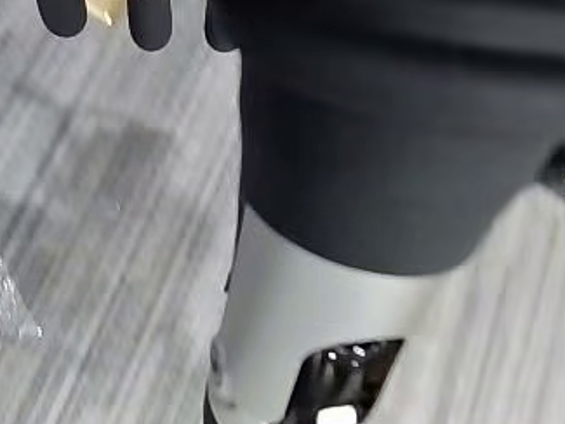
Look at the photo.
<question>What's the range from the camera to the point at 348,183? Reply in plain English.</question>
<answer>Measured from the camera, the point at 348,183 is 3.4 inches away.</answer>
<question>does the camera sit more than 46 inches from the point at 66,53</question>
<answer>No</answer>
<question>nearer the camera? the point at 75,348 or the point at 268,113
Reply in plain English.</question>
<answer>Measured from the camera, the closer of the point at 75,348 and the point at 268,113 is the point at 268,113.</answer>
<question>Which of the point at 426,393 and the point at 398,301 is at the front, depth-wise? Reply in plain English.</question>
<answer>Between the point at 426,393 and the point at 398,301, the one closer to the camera is the point at 398,301.</answer>
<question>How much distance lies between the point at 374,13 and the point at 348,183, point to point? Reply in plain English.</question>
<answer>The real-world distance between the point at 374,13 and the point at 348,183 is approximately 1.1 inches.</answer>
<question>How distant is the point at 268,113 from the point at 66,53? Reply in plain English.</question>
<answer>The 3D distance between the point at 66,53 and the point at 268,113 comes to 25.1 inches.</answer>
